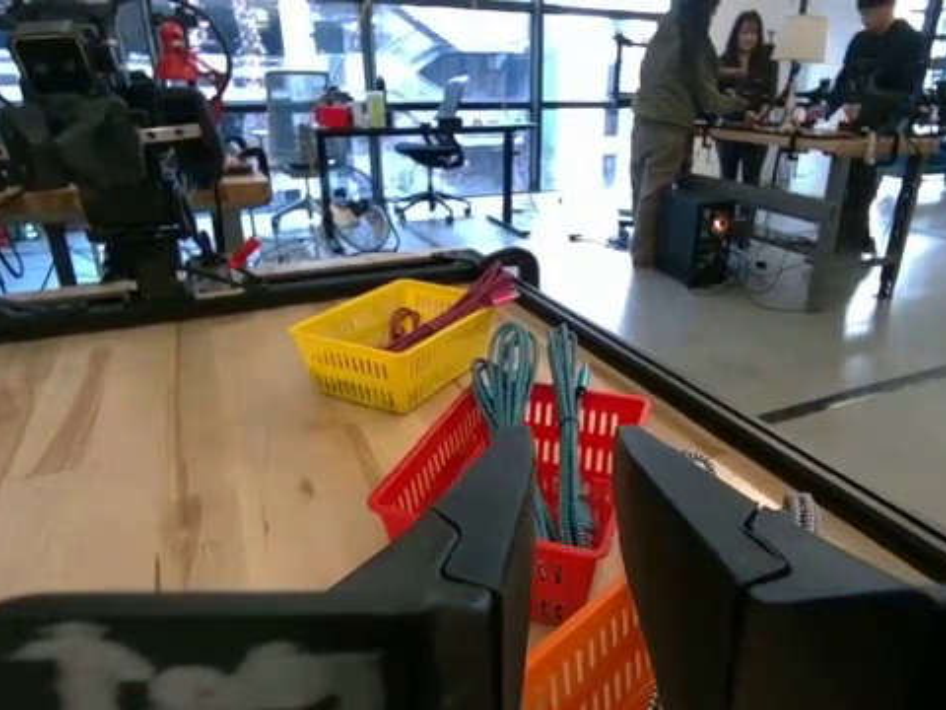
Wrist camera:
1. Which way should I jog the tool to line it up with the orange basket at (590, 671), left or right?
right
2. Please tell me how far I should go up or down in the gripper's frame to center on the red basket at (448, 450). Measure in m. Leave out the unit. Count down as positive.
0.119
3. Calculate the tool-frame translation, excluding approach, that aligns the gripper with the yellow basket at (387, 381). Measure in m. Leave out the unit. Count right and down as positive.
-0.112, 0.129
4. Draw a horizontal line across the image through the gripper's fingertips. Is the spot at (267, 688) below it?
yes
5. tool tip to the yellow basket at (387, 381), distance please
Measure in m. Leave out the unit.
0.375
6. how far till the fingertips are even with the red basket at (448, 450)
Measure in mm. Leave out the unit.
215
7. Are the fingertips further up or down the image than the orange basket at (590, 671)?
up
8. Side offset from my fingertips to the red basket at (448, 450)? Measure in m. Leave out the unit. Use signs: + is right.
-0.054
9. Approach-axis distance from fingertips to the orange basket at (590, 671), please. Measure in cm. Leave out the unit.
7.7
